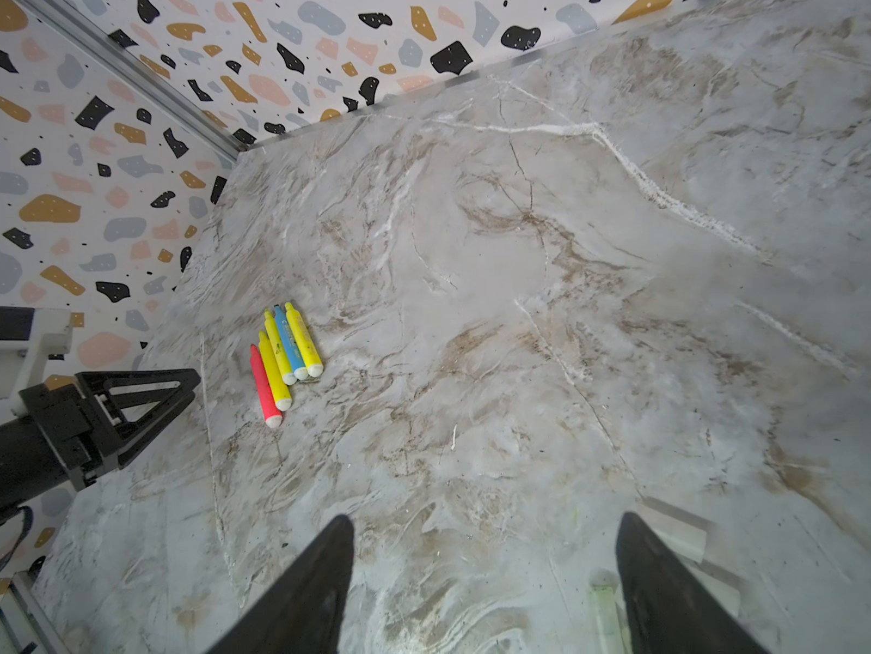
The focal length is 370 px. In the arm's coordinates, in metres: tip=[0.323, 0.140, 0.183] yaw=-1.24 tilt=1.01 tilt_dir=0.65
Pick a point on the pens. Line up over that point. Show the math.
Pens: at (284, 357)
Going straight down, the gripper lands at: (603, 526)
Error right in the image ≈ -0.322 m
Error up in the image ≈ 0.157 m
Image right, in the arm's axes = (cos(yaw), sin(yaw)) = (cos(-1.24), sin(-1.24)) = (0.325, -0.946)
Image up, in the arm's axes = (-sin(yaw), cos(yaw)) = (0.946, 0.325)
Move = error right × image right + error up × image up = -0.322 × (0.325, -0.946) + 0.157 × (0.946, 0.325) = (0.044, 0.356) m
Target = tip + move = (0.323, 0.140) + (0.044, 0.356) = (0.367, 0.496) m
Distance to move = √(0.044² + 0.356²) = 0.359 m
Lined up before moving (within 0.02 m)? 0.359 ≥ 0.02, so no
